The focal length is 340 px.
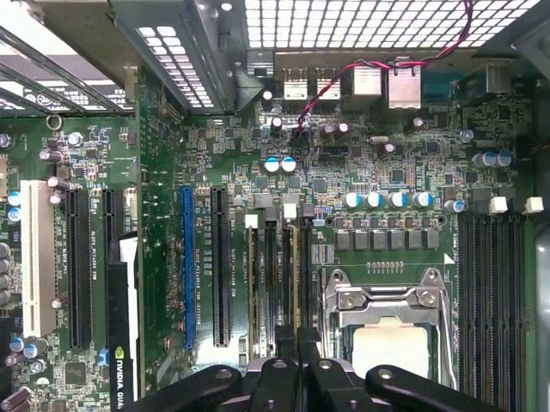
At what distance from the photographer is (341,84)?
184 mm

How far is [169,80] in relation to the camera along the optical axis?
0.143 meters

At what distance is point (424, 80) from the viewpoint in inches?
7.43

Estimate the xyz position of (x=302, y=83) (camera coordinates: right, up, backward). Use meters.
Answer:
(0.016, 0.069, -0.183)

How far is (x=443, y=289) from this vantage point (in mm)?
197

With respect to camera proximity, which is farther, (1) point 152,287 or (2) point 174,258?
(2) point 174,258

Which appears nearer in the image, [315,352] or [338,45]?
[315,352]

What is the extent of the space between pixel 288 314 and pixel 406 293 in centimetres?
6.9

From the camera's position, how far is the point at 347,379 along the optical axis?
0.103 metres

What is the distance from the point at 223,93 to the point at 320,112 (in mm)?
60

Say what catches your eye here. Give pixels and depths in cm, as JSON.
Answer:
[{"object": "narrow strip", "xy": [292, 284], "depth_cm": 19.4}, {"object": "motherboard", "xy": [344, 172], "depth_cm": 19.9}]

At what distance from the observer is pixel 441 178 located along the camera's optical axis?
200mm

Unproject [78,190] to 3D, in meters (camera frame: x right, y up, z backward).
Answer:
(-0.108, 0.012, -0.188)

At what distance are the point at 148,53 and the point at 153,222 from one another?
0.209ft

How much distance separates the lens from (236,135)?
0.198m

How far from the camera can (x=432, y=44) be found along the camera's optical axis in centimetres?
15.9

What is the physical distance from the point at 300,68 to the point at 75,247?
158 mm

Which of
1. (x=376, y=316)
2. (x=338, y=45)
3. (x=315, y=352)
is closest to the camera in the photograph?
(x=315, y=352)
